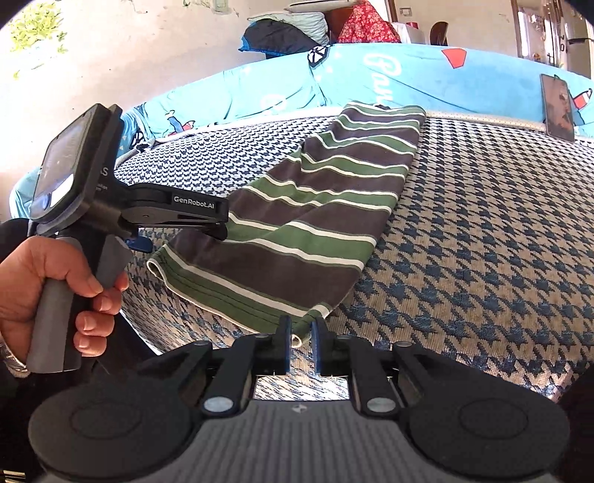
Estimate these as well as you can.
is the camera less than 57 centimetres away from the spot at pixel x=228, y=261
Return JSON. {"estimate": true}
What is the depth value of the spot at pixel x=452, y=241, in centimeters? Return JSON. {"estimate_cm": 21.3}
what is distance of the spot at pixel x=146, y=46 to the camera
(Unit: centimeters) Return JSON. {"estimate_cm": 102.9}
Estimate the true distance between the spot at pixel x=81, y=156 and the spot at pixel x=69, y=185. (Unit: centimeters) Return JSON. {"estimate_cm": 2.0}
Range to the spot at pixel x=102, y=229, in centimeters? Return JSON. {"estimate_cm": 17.1}
